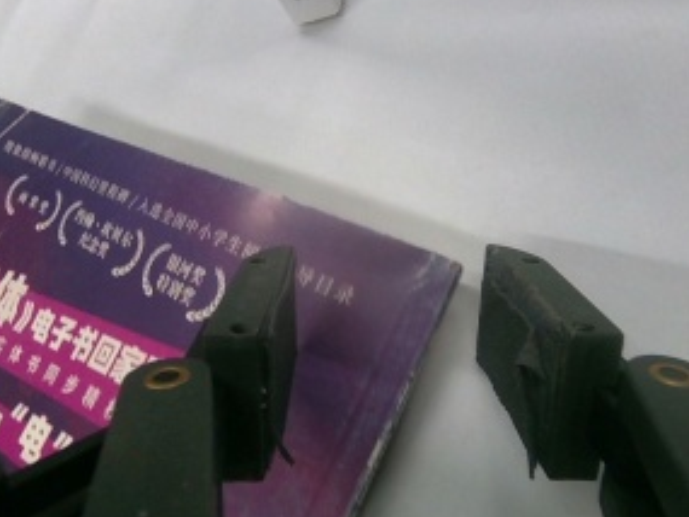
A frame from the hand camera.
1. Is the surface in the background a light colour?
Yes, the background surface is white or pale grey.
2. Camera-to-spot at (213, 59) range? [millimetres] No need to be exact. Don't use digits.
one hundred eighty-four millimetres
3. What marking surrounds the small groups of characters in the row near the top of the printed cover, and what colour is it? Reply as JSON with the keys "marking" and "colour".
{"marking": "laurel-style curved brackets", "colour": "white"}
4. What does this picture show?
A dark two-jawed gripper is positioned over the corner of a purple book or magazine with Chinese text, lying on a white surface.
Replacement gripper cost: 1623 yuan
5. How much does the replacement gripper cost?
1623 yuan
6. Seen from the camera, which is farther off, the spot at (424, 339) or the magazine at (131, 324)?
the magazine at (131, 324)
